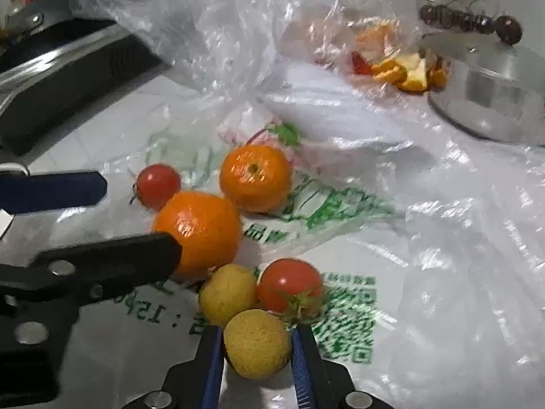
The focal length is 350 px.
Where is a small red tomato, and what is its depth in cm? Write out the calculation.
Location: (156, 182)
Endpoints: (140, 200), (172, 168)
Size in the image = √((172 − 140)² + (200 − 168)²) = 45 px
Physical size ≈ 2.8 cm
Distance from the camera = focal length × physical size ÷ size in the image = 350 × 2.8 ÷ 45 = 21.8 cm
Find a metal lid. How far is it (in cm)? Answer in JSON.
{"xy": [517, 66], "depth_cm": 20.3}
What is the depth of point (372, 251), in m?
0.173
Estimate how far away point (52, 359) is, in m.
0.064
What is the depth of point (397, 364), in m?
0.129
